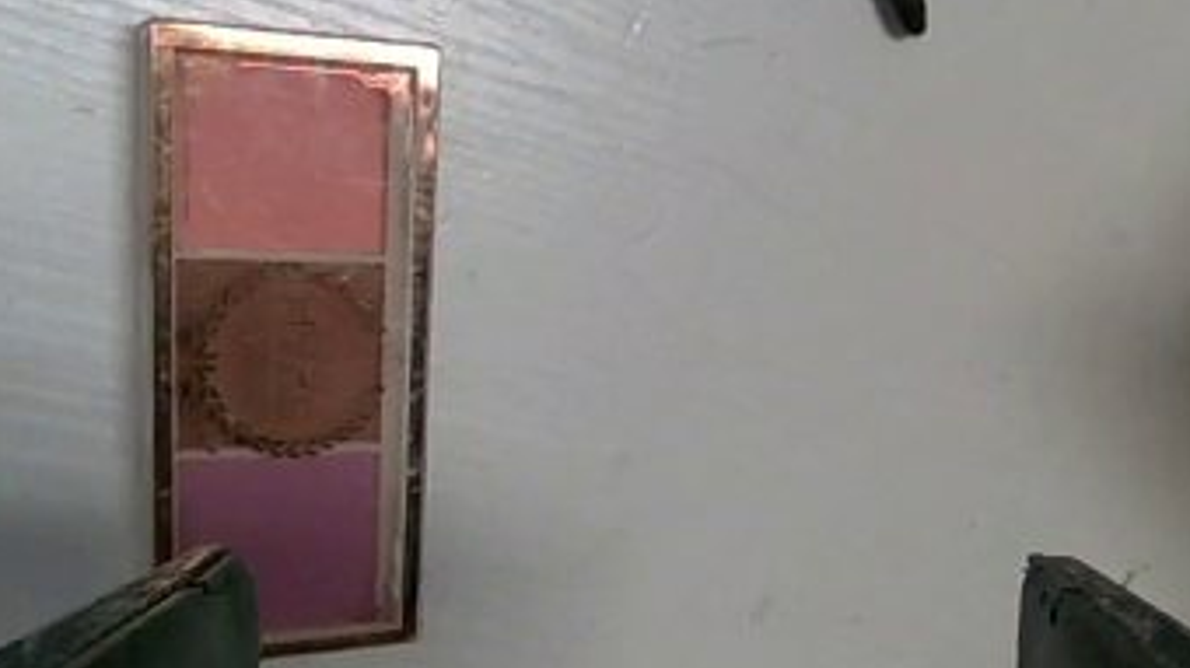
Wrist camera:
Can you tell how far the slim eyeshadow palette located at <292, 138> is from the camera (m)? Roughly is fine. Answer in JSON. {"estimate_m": 0.22}
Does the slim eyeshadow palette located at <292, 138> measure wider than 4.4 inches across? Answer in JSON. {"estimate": false}
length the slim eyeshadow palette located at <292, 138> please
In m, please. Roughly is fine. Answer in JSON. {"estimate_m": 0.11}
